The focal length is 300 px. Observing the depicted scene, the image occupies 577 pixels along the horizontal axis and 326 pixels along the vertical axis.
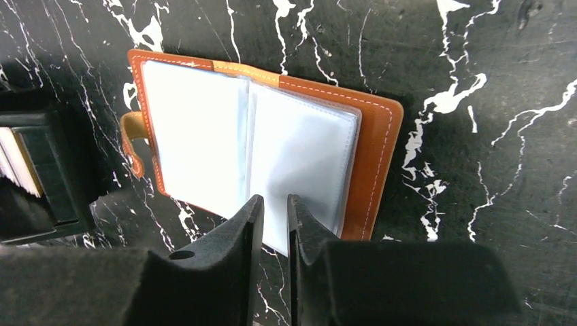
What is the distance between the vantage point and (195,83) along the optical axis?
0.514 ft

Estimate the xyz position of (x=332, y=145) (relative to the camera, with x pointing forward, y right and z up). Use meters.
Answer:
(0.132, 0.019, 0.009)

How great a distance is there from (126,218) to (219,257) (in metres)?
0.269

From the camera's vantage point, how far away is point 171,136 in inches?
7.19

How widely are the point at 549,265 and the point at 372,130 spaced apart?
3.75 inches

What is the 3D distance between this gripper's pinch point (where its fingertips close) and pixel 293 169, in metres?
0.019

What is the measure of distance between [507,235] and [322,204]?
82 millimetres

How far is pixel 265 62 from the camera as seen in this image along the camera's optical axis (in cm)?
14.6

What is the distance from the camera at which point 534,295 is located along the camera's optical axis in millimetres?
133

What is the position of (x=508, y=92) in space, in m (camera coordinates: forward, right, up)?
(0.106, 0.079, 0.027)

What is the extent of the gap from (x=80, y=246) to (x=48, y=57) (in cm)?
26.7

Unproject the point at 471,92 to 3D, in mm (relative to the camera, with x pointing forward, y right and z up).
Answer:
(111, 69, 28)

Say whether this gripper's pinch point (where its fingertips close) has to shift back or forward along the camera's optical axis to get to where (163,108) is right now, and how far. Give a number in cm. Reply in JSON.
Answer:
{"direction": "forward", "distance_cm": 2.6}

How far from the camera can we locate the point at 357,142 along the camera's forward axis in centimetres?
13.3

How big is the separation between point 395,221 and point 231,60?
119 mm

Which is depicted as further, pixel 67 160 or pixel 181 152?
pixel 67 160

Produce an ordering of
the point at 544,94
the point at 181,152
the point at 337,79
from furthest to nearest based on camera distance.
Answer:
1. the point at 181,152
2. the point at 337,79
3. the point at 544,94

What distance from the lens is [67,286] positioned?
3.1 cm

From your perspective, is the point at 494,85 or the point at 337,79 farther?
the point at 337,79

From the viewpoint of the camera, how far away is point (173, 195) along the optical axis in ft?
0.687

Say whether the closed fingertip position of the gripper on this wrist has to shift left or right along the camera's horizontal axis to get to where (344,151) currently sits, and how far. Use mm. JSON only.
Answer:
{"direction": "right", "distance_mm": 32}

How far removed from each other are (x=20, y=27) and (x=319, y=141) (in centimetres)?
26.6

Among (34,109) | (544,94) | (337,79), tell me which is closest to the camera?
(544,94)

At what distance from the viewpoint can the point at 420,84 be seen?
118 millimetres

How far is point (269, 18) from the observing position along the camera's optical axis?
13.5 cm

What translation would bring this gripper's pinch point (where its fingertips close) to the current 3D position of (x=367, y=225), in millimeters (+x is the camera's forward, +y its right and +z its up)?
(2, 48, -13)
